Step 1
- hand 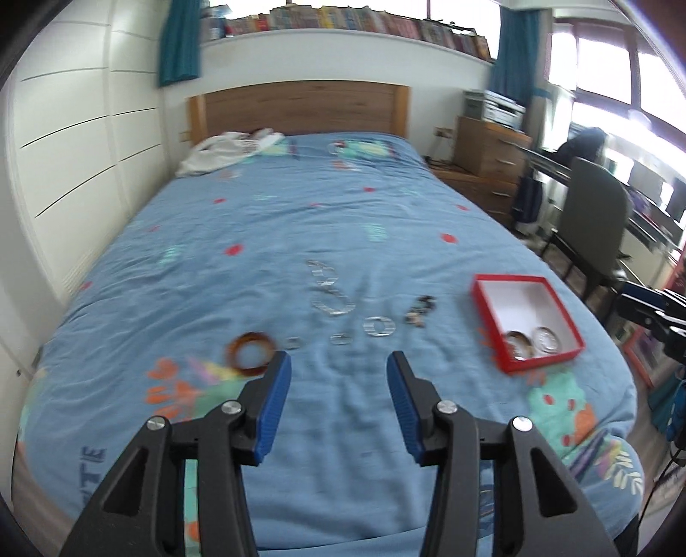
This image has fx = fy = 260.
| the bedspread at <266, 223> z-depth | 67.4 centimetres |
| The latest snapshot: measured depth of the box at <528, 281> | 47.8 centimetres |
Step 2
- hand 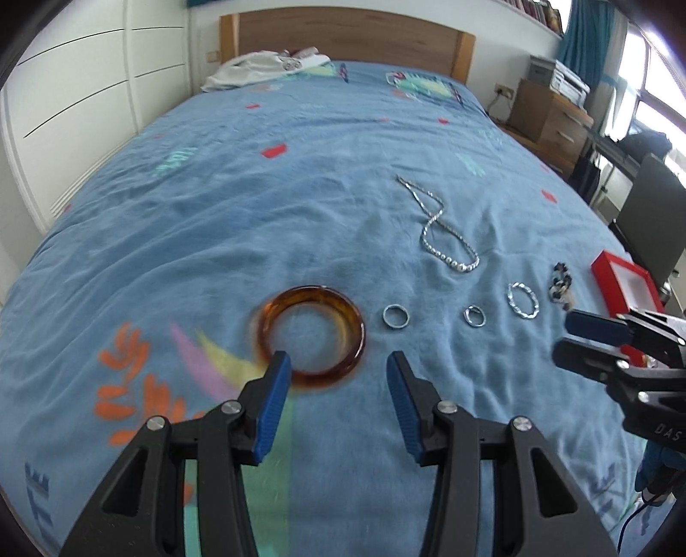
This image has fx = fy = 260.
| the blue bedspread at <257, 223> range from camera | 24.0 centimetres |
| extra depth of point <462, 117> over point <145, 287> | 57.0 centimetres |
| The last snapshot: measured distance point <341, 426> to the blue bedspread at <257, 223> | 19.2 centimetres |
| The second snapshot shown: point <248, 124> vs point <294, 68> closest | point <248, 124> |
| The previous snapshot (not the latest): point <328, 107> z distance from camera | 147.8 centimetres |
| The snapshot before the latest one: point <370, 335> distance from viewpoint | 40.2 centimetres |
